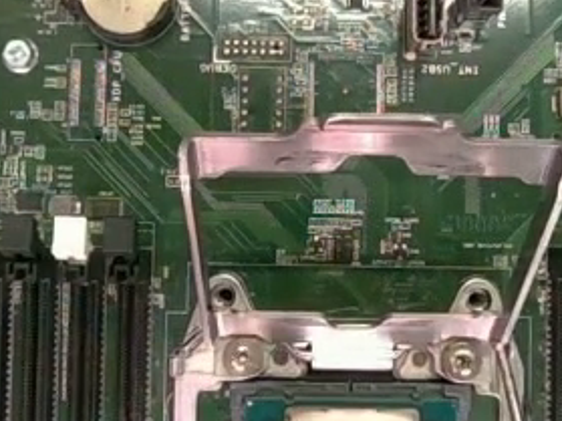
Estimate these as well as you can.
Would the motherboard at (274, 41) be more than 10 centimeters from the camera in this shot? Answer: yep
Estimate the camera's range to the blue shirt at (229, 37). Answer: I can't spot any blue shirt.
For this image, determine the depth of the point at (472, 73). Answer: 17.7 centimeters
